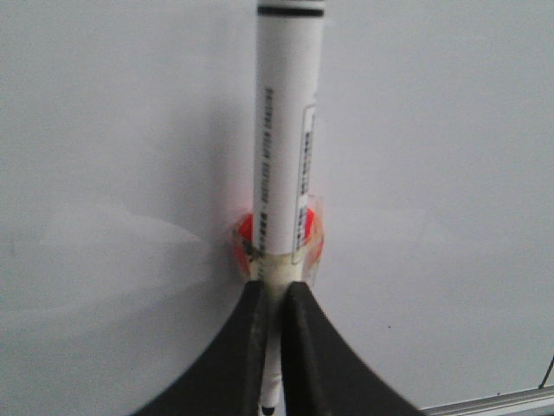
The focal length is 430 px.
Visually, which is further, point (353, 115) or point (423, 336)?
point (423, 336)

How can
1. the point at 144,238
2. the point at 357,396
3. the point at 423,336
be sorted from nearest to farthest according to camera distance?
the point at 357,396 → the point at 144,238 → the point at 423,336

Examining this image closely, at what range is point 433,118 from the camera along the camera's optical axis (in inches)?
5.80

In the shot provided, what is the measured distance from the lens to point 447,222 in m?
0.168

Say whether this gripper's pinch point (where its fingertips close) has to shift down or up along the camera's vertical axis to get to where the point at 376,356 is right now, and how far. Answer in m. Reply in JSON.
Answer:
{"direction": "down", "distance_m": 0.040}

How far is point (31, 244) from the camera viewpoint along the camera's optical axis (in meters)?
0.126

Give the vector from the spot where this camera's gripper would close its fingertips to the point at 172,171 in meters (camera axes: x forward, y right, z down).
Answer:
(0.013, -0.031, -0.039)

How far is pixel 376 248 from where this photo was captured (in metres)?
0.164

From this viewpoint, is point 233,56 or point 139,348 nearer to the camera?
point 233,56

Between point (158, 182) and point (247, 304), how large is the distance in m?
0.052

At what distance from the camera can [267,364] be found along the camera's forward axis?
0.387 feet

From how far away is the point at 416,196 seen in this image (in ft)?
0.522

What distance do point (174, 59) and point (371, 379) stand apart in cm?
9.2

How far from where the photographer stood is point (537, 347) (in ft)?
0.723

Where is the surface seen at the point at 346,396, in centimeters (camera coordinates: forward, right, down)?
(6.6, 1.1, 3.2)

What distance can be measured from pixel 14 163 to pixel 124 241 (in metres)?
0.037

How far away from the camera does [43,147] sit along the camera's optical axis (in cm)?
11.7

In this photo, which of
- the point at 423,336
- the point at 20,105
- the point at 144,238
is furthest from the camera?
the point at 423,336

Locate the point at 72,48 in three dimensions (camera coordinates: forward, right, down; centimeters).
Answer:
(11.0, -5.2, -3.6)

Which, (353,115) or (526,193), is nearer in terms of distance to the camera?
(353,115)

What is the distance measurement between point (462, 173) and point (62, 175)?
5.34 inches

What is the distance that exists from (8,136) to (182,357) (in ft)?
0.313

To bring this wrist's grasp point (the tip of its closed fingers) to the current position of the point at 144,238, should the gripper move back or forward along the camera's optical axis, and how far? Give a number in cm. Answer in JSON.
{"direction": "forward", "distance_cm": 1.9}

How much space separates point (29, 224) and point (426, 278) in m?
0.146

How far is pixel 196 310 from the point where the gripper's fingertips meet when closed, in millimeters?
47

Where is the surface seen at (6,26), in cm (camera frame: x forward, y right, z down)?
(10.4, -6.6, -4.0)

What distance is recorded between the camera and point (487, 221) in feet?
0.572
